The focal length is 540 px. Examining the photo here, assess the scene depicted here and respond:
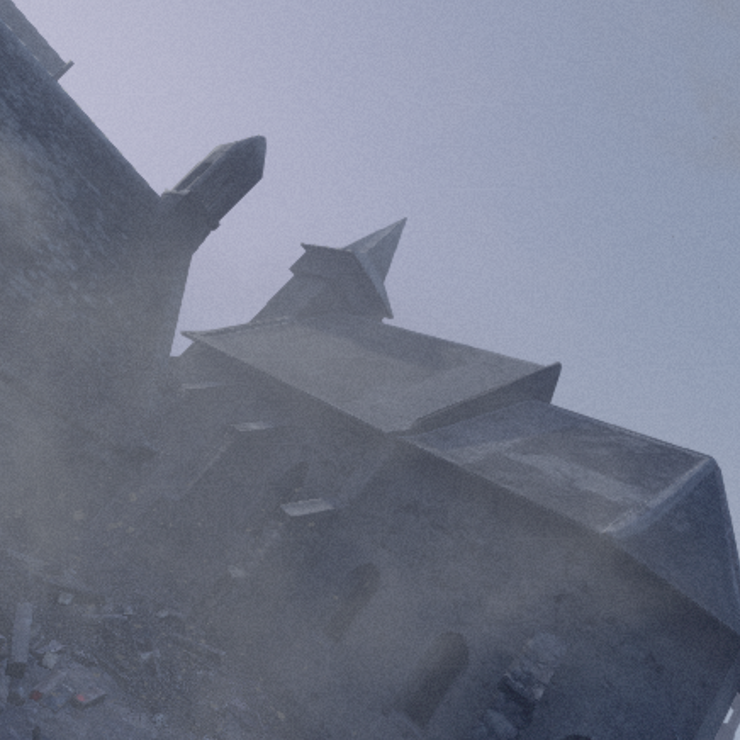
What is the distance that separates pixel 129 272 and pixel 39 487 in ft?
20.6

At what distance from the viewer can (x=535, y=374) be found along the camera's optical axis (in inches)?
713

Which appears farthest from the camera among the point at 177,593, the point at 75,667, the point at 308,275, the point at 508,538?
the point at 308,275

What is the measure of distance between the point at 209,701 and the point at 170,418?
37.2 feet

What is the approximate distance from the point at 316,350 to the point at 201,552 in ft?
30.7

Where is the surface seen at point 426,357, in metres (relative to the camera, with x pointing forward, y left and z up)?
(20.80, -2.23, 0.39)

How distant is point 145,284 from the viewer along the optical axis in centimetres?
1563

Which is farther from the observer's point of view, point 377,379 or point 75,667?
point 377,379

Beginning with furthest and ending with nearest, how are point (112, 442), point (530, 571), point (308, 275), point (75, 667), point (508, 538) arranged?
point (308, 275) > point (112, 442) > point (508, 538) > point (530, 571) > point (75, 667)

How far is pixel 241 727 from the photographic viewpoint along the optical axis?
34.0ft

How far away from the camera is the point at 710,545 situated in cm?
1119

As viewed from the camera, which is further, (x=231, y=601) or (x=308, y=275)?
(x=308, y=275)

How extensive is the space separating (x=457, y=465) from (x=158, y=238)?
1121 centimetres

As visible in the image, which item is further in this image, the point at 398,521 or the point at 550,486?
the point at 398,521

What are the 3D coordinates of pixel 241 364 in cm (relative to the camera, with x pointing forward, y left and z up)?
(2014, 456, 10)

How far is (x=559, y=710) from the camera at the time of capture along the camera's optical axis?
9264mm

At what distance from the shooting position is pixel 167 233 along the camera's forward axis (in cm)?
1763

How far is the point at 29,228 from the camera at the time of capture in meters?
12.9

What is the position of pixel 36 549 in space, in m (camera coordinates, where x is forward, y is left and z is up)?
(11.46, 6.95, -3.80)

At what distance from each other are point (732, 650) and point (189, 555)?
13.8 metres

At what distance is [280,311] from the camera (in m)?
27.8

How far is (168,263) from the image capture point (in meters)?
17.1

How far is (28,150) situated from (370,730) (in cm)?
1506
